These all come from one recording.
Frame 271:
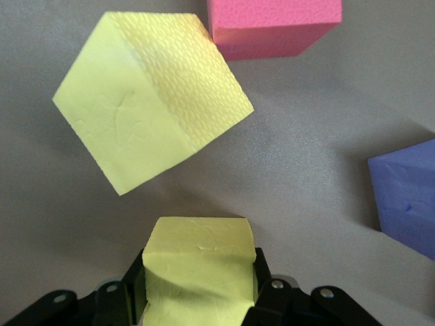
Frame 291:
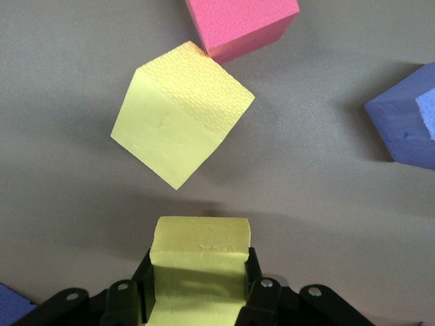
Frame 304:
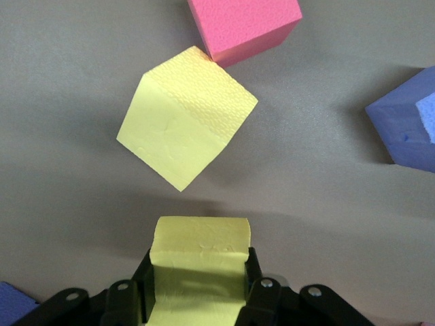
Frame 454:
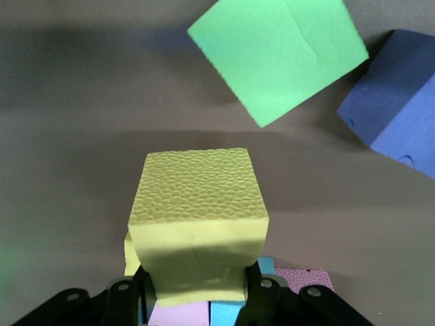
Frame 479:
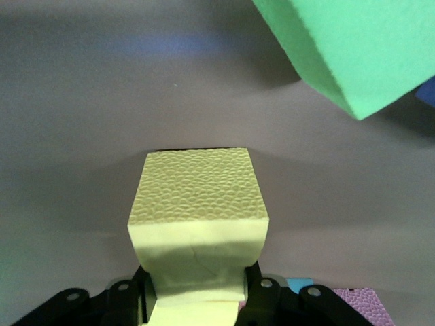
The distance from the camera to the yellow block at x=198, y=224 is 11 centimetres.
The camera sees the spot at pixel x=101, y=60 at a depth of 14 centimetres.
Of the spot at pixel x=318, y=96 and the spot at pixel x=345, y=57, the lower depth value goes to the spot at pixel x=345, y=57.
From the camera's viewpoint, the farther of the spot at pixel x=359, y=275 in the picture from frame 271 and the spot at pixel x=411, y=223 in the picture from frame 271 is the spot at pixel x=359, y=275 in the picture from frame 271.
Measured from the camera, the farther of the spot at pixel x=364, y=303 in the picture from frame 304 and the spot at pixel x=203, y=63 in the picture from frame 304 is the spot at pixel x=364, y=303 in the picture from frame 304.
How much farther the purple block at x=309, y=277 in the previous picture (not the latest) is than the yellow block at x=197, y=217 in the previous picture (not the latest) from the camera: 17 centimetres.
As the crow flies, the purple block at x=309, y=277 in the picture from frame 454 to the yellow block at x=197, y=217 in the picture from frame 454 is 22 centimetres.
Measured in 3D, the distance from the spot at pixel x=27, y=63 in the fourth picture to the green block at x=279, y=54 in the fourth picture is 18 centimetres.
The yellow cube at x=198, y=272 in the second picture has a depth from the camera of 14 centimetres.
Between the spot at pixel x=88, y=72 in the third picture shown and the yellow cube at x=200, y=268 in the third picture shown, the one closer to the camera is the yellow cube at x=200, y=268 in the third picture shown.
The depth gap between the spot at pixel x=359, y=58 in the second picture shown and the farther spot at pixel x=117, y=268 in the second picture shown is 4 centimetres.
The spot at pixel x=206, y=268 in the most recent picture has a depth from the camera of 12 centimetres.
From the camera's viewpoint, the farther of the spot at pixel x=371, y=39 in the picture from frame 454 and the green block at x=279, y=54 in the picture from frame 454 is the spot at pixel x=371, y=39 in the picture from frame 454.
